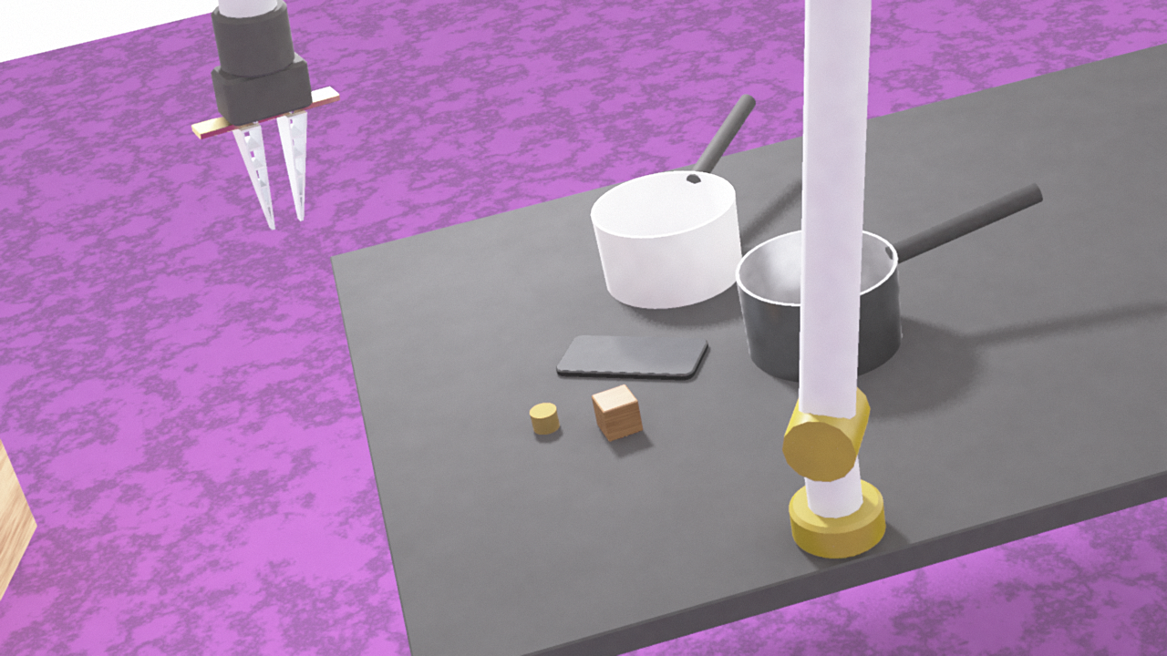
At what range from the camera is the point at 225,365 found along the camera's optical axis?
3.63 m

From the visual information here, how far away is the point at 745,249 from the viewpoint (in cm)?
199.5

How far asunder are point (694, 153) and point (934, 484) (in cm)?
272.2

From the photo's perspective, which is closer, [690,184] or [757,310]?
[757,310]

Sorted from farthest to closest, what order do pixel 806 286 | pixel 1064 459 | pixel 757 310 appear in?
pixel 757 310
pixel 1064 459
pixel 806 286

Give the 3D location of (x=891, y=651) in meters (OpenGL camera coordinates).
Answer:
(0.465, -0.490, -2.477)

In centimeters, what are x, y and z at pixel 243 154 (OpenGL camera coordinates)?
(-30.1, 15.4, -145.5)

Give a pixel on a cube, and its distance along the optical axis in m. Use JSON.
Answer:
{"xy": [617, 413], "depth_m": 1.668}

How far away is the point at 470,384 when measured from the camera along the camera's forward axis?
1.83m

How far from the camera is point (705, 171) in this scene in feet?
6.53

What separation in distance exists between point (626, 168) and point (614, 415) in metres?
2.56

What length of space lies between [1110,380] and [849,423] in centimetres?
36.8

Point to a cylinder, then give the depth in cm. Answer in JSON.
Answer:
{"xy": [544, 418], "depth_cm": 170.4}

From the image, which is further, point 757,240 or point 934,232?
point 757,240

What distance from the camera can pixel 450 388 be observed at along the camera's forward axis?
182.9 centimetres

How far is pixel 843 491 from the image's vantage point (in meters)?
1.44

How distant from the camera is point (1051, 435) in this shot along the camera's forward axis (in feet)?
5.12

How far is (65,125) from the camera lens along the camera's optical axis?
17.096 ft

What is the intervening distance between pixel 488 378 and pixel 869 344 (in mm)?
427
